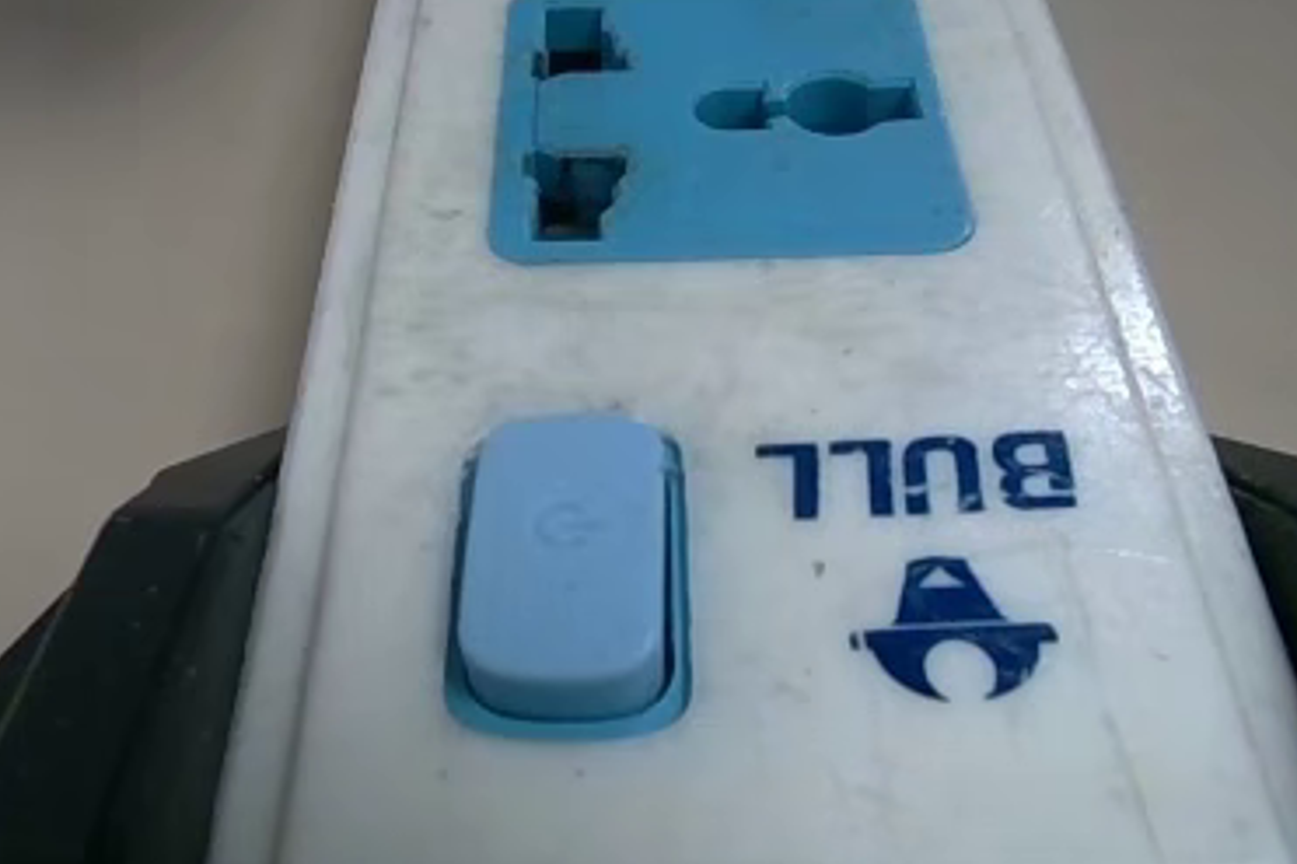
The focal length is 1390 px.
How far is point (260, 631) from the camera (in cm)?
7.5
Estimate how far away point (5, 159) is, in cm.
15.0
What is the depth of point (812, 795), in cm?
6.7
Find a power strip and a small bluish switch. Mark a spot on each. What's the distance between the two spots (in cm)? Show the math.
Power strip: at (770, 690), depth ≈ 7.0 cm
Small bluish switch: at (568, 508), depth ≈ 7.5 cm
Gap across the image ≈ 1.4 cm
Depth gap = 7.5 − 7.0 = 0.5 cm
Straight-line distance = √(gap across the image² + depth gap²) = √(1.4² + 0.5²) = 1.5 cm
